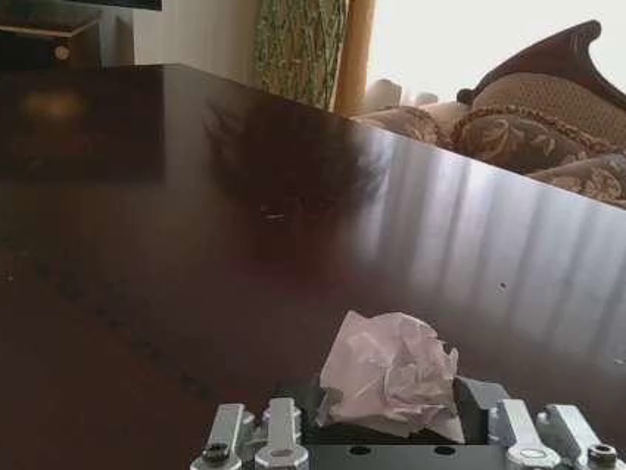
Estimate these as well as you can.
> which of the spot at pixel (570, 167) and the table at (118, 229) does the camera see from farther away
spot at pixel (570, 167)
